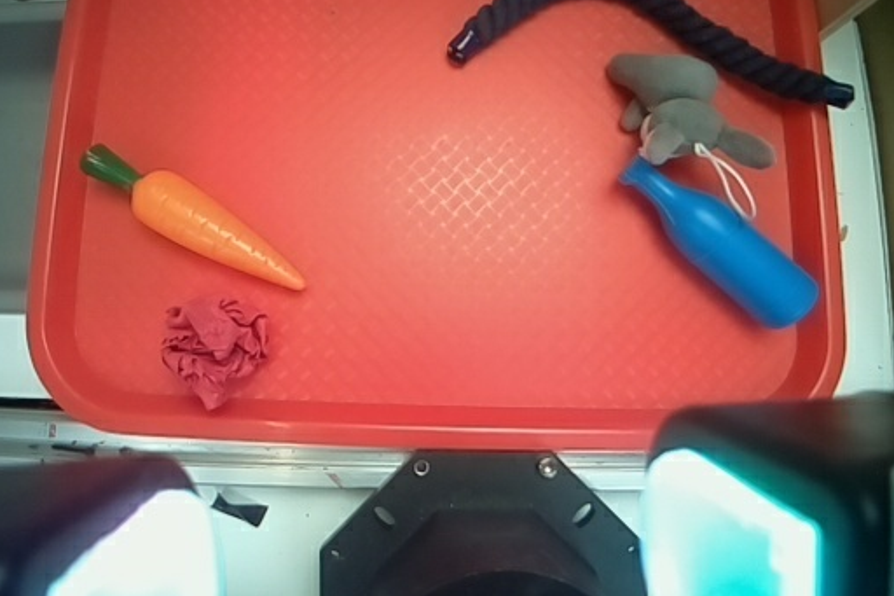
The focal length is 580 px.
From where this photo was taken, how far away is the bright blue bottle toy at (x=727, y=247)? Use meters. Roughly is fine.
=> The depth is 0.27 meters.
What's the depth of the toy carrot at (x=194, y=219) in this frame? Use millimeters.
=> Around 282 millimeters.
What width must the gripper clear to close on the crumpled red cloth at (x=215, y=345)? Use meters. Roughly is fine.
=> 0.05 meters or so.
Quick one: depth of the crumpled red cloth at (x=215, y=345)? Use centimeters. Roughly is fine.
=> About 27 centimeters.
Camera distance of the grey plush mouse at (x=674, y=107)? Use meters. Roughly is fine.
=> Roughly 0.27 meters from the viewpoint.
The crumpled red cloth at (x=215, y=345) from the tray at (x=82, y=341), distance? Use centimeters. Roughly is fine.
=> ~8 centimeters
